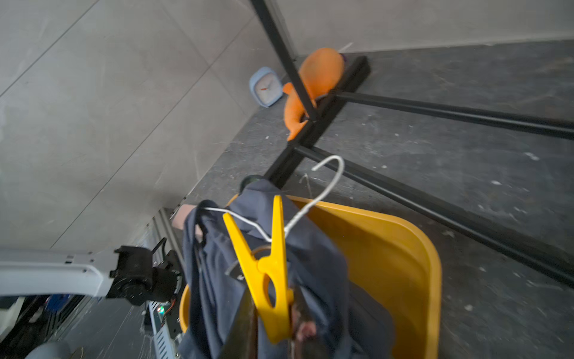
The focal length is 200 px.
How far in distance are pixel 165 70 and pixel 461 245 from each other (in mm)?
742

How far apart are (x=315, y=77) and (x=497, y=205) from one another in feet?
1.295

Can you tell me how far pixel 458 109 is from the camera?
331 millimetres

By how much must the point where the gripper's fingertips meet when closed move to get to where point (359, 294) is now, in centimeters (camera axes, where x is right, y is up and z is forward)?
(9.0, -6.5, 12.3)

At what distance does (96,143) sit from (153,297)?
41.8 centimetres

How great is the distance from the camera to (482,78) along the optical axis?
0.342m

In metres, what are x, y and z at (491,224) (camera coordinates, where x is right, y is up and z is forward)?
(0.266, -0.052, 0.249)

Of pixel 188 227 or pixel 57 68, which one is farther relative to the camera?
pixel 57 68

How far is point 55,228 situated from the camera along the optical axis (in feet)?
1.823

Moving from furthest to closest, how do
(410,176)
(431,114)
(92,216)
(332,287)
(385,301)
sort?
(92,216), (431,114), (410,176), (385,301), (332,287)

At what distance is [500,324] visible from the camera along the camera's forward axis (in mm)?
211

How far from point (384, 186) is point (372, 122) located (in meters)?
0.157

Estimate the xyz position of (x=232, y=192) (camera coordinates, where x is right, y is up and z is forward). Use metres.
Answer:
(-0.122, -0.032, 0.550)

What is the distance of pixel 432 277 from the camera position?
0.658 feet

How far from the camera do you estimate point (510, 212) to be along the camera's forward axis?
0.246 meters

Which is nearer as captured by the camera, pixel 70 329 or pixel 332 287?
pixel 332 287

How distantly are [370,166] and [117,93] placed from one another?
648 millimetres

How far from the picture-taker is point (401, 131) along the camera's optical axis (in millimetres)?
374

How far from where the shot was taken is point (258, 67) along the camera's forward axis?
73.6 centimetres

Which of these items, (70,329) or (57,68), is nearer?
(57,68)

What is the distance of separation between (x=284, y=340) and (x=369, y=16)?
64.2 cm

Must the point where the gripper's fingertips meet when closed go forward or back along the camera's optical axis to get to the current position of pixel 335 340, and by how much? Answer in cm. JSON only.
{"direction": "forward", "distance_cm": 5.5}

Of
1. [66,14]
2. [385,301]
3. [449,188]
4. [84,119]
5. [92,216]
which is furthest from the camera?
[92,216]

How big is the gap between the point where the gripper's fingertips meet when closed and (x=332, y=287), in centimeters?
12.2

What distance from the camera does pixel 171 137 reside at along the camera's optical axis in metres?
0.649

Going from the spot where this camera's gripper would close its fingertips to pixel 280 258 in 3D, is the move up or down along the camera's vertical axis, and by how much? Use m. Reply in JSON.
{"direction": "up", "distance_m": 0.018}

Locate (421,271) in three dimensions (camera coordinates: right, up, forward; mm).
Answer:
(173, -102, 241)
